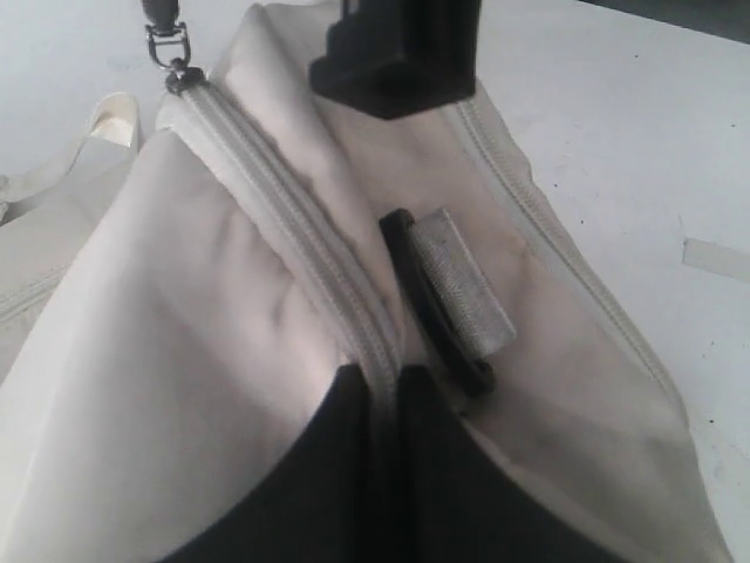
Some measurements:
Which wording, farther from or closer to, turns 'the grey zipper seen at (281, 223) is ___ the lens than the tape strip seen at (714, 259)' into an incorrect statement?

Farther from

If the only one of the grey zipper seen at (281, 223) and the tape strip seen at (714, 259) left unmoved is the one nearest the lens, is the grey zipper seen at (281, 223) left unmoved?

Yes

